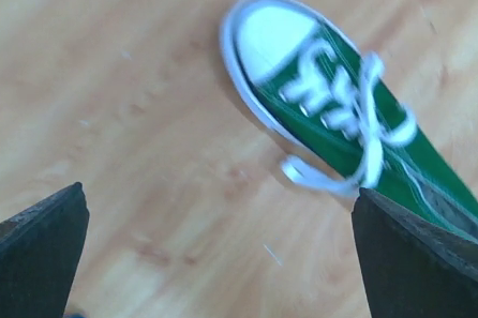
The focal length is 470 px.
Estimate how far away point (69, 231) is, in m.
0.133
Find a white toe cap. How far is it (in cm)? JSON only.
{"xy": [277, 27], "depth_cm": 34.4}
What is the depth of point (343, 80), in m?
0.337
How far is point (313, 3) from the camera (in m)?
0.392
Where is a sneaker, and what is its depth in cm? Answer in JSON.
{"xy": [314, 93], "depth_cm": 33.4}
